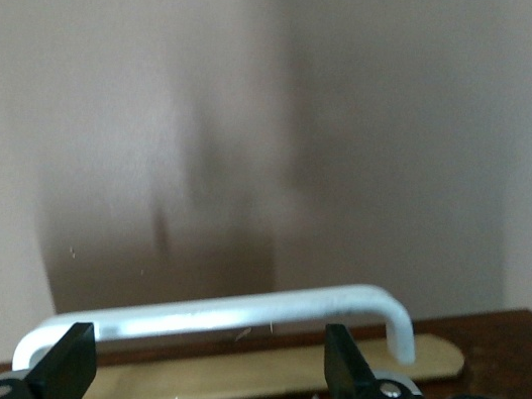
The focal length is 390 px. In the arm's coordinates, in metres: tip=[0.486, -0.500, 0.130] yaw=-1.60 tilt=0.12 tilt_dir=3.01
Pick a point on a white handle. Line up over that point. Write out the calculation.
White handle: at (242, 314)
Spot straight below the gripper: (211, 325)
Error right in the picture: about 0.013 m
Error up in the picture: about 0.004 m
Picture right, in the arm's axes = (cos(yaw), sin(yaw)) = (cos(-1.60), sin(-1.60)) = (-0.029, -1.000)
Picture up, in the arm's axes = (-sin(yaw), cos(yaw)) = (1.000, -0.029)
Move = error right * picture right + error up * picture up = 0.013 * (-0.029, -1.000) + 0.004 * (1.000, -0.029) = (0.004, -0.013) m
Target = tip + move = (0.486, -0.500) + (0.004, -0.013) = (0.490, -0.513) m
Length of the move = sqrt(0.004^2 + (-0.013)^2) = 0.014 m
Already lined up (within 0.02 m)? 0.014 < 0.02, so yes
